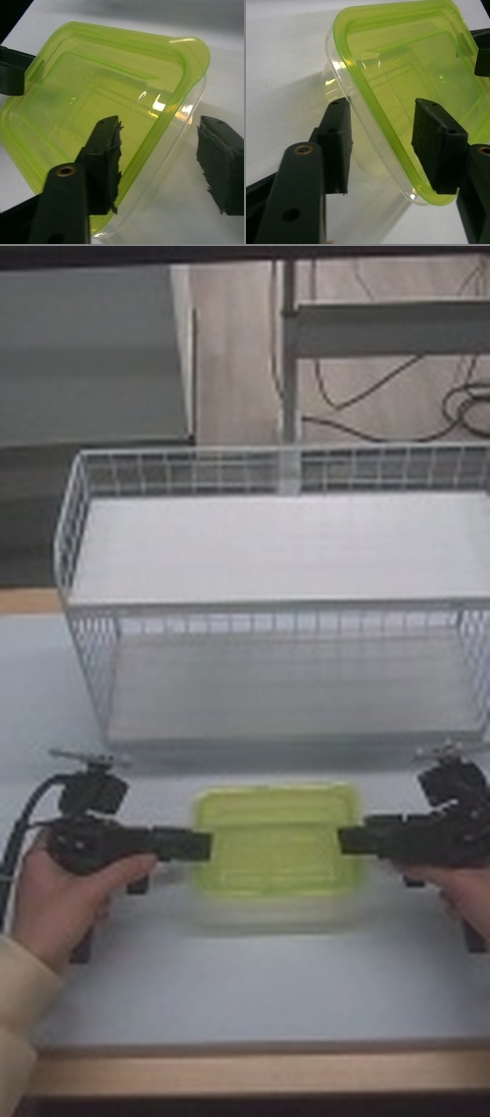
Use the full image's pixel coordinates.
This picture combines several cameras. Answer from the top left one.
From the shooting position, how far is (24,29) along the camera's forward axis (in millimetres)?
378

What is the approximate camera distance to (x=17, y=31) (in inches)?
15.32

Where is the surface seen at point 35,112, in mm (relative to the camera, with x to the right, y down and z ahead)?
(-72, -8, 191)

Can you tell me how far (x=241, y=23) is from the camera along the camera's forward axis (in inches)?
5.88

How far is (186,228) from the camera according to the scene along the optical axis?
0.120 m

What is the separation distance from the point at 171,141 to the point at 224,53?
73mm

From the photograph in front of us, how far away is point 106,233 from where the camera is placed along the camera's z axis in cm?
14.7

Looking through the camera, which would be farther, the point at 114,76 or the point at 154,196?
the point at 114,76

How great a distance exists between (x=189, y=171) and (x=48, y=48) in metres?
0.153

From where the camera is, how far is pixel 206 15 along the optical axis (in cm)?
17.0

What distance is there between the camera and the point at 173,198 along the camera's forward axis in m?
0.131

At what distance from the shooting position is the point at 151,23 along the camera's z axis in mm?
206

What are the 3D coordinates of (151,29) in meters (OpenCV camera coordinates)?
(0.027, -0.086, 0.203)

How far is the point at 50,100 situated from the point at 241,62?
0.489 ft

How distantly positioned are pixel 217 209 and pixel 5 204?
0.198 meters

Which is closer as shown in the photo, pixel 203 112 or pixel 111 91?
pixel 203 112

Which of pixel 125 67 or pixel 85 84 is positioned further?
pixel 85 84
